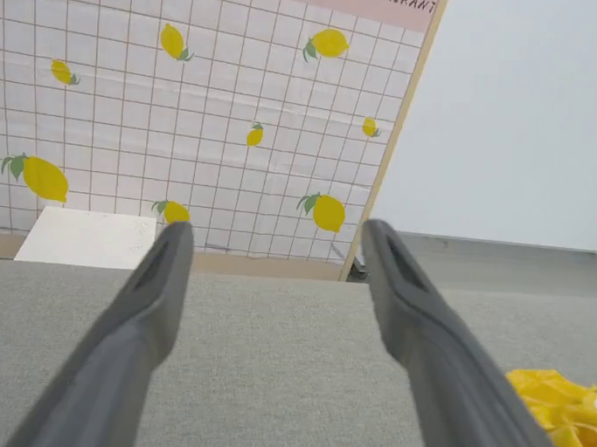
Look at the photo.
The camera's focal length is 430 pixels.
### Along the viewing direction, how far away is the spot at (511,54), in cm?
111.3 centimeters

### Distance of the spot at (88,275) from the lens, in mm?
368 millimeters

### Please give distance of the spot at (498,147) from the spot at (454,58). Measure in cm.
31.2 centimeters

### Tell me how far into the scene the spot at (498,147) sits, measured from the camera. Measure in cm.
125.1 centimeters

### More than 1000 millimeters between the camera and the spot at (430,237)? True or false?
True

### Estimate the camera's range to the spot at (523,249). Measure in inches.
61.8 inches

